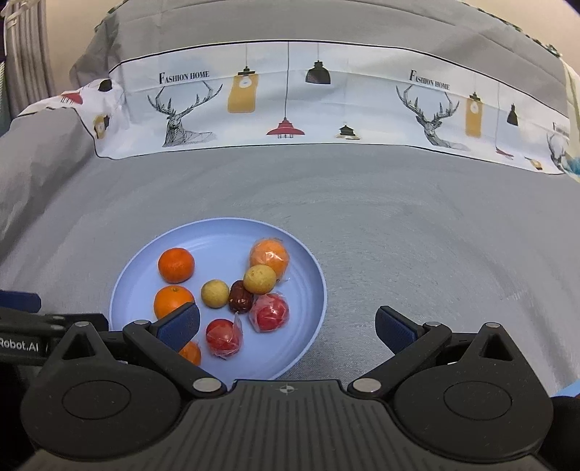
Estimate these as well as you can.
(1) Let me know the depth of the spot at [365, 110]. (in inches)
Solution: Approximately 22.2 in
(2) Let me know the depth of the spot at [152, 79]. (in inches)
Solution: Approximately 20.4 in
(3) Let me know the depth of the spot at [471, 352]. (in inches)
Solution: Approximately 2.5 in
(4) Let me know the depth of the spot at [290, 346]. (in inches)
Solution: Approximately 8.1 in
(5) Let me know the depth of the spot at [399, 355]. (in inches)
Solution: Approximately 2.8 in
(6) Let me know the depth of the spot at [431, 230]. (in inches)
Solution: Approximately 12.8 in
